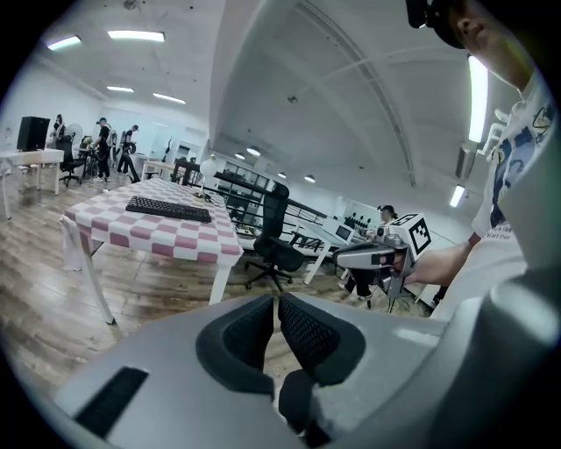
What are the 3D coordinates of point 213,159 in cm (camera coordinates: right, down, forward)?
(-53.8, -52.5, 92.4)

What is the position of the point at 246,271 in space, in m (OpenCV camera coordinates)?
(-0.451, 0.612, 1.658)

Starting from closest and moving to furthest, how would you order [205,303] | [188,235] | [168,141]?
[188,235] → [205,303] → [168,141]

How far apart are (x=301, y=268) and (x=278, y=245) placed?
1246 mm

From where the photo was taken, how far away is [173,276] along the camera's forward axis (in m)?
1.044

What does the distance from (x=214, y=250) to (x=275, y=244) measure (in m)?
0.789

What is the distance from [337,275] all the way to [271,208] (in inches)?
84.16

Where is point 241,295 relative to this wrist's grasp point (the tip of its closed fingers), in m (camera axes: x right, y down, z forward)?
(-0.419, 0.677, 1.143)

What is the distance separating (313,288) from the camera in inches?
73.25

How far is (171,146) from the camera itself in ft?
13.184

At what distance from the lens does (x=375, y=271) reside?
229 millimetres

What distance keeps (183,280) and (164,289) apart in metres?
0.220

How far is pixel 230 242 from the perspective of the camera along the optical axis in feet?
1.982

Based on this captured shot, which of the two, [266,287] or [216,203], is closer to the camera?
[216,203]

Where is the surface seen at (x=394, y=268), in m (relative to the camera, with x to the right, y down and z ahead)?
(0.229, 0.089, 0.213)

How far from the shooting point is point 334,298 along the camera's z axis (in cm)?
177.2

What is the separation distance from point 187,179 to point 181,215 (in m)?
1.150

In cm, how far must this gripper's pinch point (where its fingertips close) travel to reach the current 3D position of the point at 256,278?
145.9

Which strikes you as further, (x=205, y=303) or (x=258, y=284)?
(x=258, y=284)

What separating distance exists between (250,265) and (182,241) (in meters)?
1.473

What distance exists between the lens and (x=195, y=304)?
910 mm

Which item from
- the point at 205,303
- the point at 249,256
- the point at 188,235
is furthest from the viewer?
the point at 249,256

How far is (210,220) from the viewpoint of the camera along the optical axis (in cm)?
70.6

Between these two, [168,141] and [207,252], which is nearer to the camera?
[207,252]

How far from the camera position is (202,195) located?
1025 mm

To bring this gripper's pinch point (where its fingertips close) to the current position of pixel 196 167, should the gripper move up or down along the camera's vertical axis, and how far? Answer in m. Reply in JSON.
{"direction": "up", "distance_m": 0.738}
